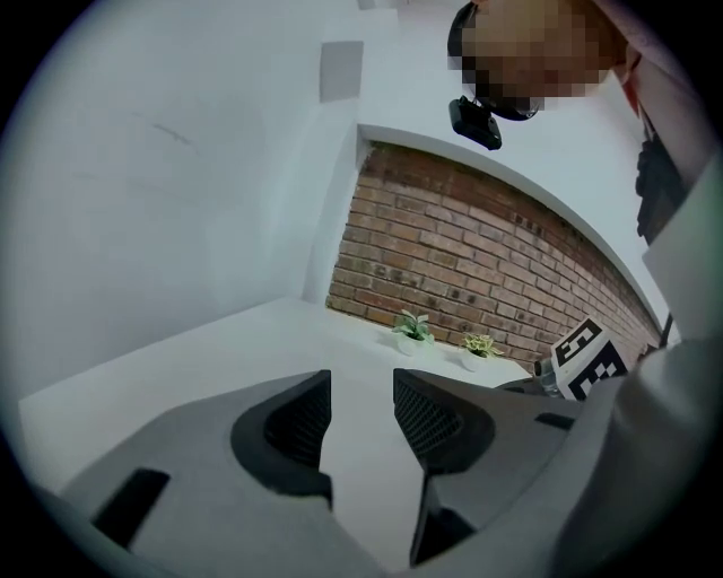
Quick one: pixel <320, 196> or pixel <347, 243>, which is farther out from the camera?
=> Pixel <347, 243>.
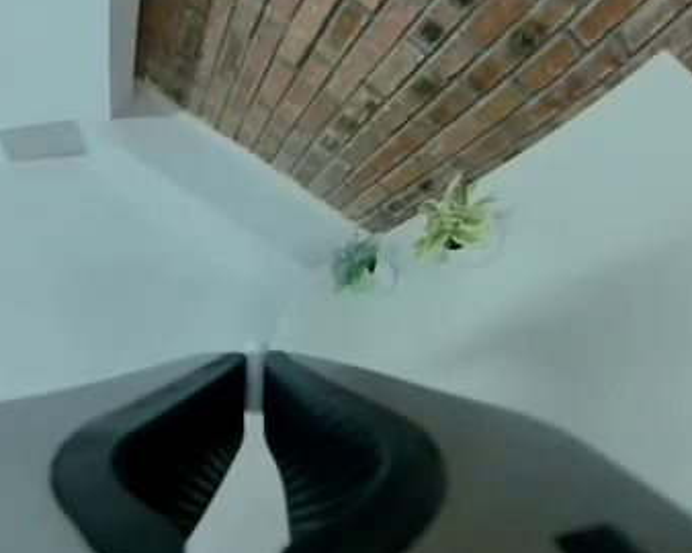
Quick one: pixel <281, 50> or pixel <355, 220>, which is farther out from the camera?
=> Pixel <355, 220>.
